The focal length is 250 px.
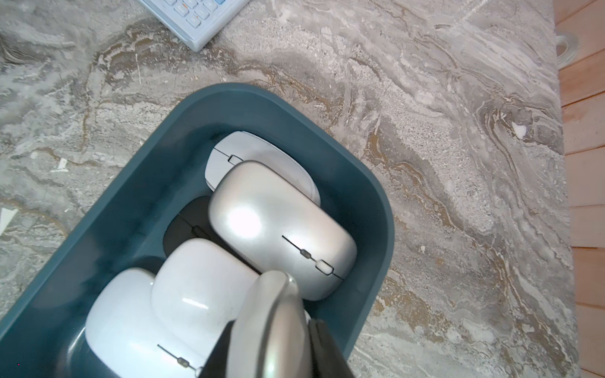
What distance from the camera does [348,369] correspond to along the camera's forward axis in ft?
0.229

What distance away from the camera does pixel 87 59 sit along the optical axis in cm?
19.0

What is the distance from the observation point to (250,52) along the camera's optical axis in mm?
236

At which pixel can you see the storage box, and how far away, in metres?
(119,203), 0.137 metres

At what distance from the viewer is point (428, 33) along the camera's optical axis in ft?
1.014

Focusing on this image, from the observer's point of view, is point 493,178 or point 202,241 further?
point 493,178

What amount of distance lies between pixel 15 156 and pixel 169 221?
119mm

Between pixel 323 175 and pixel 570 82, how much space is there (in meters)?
0.414

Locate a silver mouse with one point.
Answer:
(276, 291)

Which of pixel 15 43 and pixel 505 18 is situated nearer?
pixel 15 43

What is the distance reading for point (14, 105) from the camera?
169mm

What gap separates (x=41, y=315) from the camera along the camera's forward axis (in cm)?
12.1

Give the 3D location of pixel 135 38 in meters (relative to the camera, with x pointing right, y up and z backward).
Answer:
(-0.145, 0.122, -0.204)

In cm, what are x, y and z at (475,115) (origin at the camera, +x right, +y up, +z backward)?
(19.7, 7.9, -31.2)

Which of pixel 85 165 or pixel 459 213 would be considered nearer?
pixel 85 165

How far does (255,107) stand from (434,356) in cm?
26.5

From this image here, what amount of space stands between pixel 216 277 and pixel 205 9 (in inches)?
8.23

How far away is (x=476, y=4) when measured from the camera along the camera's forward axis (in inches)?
13.43

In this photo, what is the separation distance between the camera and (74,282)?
0.441ft
